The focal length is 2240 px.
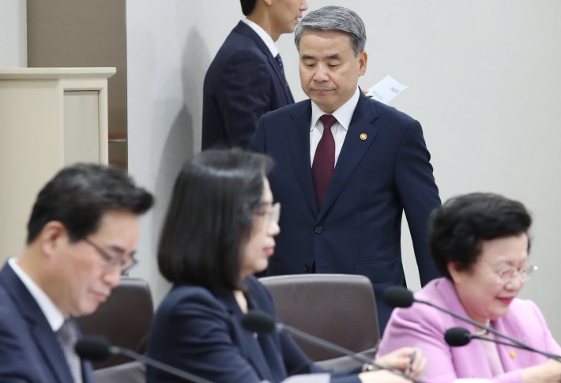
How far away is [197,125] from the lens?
997cm

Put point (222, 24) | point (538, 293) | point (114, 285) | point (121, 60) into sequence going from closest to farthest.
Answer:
point (114, 285) → point (121, 60) → point (222, 24) → point (538, 293)

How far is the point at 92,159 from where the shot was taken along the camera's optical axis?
767 centimetres

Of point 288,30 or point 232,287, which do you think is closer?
point 232,287

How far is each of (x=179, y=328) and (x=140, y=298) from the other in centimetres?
120

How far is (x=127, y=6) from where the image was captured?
8604mm

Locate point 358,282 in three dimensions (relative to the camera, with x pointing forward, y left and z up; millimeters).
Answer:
(6088, -212, -247)

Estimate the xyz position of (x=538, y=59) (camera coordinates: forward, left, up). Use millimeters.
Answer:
(13124, -1513, 774)

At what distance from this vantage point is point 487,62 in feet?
41.7

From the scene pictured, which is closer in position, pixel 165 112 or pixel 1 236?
pixel 1 236

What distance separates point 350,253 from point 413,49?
17.3ft

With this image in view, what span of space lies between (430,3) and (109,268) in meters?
8.35

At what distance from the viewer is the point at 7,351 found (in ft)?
12.0

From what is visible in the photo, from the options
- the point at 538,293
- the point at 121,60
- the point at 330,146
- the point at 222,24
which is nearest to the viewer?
the point at 330,146

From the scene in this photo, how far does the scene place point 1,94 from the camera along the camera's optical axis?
747 cm

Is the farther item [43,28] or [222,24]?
[222,24]

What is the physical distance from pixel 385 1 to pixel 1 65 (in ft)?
13.0

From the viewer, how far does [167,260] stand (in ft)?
14.8

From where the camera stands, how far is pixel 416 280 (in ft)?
40.2

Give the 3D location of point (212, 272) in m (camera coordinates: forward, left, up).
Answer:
(4.49, 0.14, -0.16)

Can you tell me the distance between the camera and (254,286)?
5.01 meters

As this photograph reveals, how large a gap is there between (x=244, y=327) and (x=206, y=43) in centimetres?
598

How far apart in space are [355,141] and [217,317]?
103 inches
